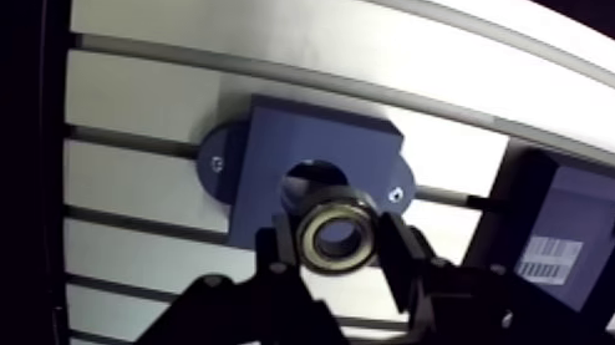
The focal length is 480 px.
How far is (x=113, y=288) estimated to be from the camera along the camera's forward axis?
0.920 feet

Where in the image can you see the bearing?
[336,236]

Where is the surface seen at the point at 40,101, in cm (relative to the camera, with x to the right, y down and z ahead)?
(-12.6, -3.5, 20.0)

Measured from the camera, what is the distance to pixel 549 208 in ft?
0.92

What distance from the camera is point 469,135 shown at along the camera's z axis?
26.2 cm

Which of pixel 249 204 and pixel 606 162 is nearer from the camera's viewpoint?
pixel 249 204

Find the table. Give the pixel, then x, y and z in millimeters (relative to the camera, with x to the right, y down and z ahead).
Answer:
[178,23], at (-62, -74, 220)

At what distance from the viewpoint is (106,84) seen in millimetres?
227

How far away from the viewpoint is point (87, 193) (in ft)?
0.82

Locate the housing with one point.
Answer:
(264, 146)

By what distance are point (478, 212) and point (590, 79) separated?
112mm

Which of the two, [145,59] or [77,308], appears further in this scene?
[77,308]

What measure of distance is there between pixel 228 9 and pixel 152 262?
15.3cm

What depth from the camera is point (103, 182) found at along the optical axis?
0.25m

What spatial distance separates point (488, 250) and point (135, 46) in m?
0.25

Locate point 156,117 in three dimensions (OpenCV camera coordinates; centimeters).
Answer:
(-7.8, -2.9, 23.8)

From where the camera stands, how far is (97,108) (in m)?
0.23

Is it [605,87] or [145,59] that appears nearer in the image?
[145,59]

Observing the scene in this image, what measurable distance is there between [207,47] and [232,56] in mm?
15

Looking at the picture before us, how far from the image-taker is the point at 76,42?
22.5cm
